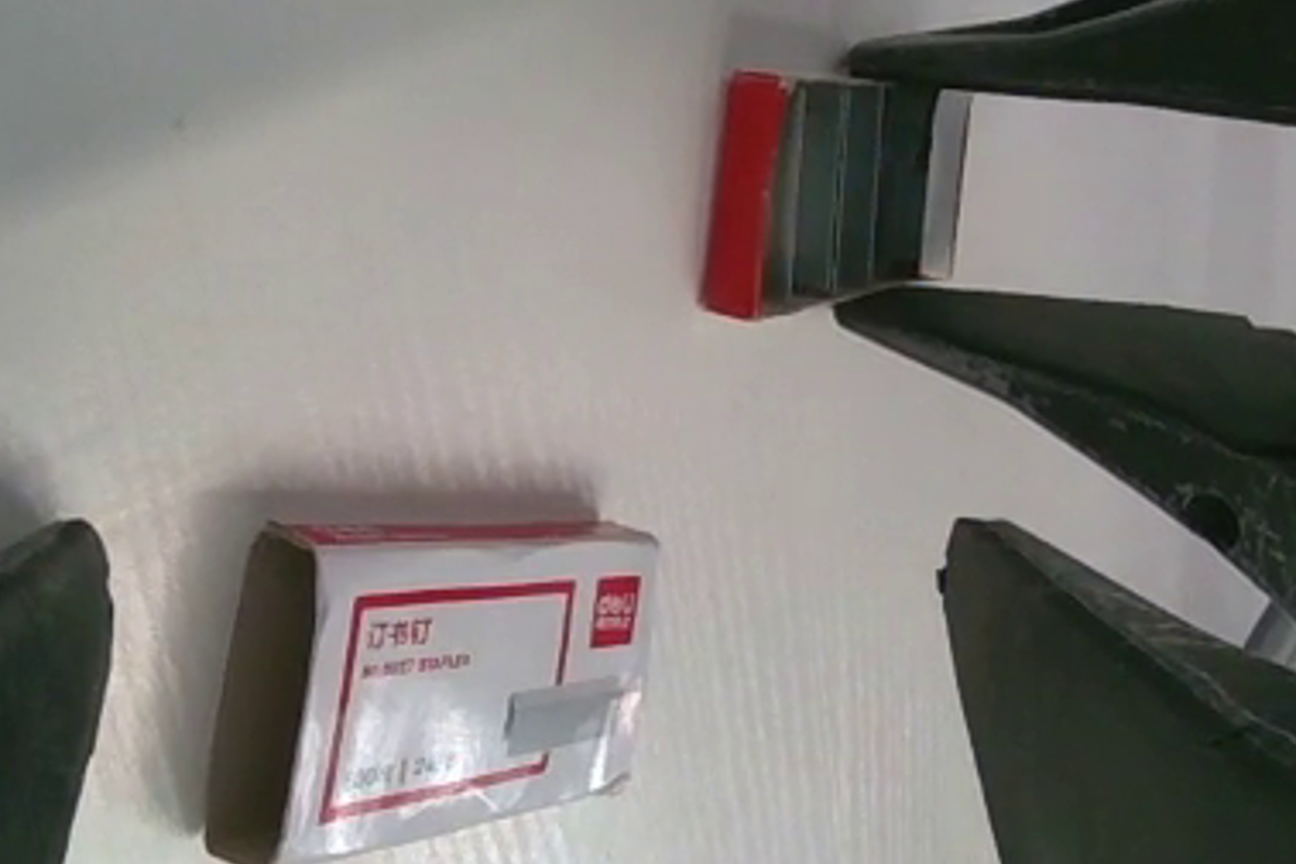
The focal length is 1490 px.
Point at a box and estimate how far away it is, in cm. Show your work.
Position in the image: (444, 642)
Edge pixels: (431, 527), (435, 836)
Apparent span = √((435 − 431)² + (836 − 527)²) = 309 px
Physical span ≈ 4.0 cm
Distance from the camera = focal length × physical span ÷ apparent span = 1490 × 4.0 ÷ 309 = 19.3 cm
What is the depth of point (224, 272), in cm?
16.0
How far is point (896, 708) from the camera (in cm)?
32.3
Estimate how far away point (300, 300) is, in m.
0.17
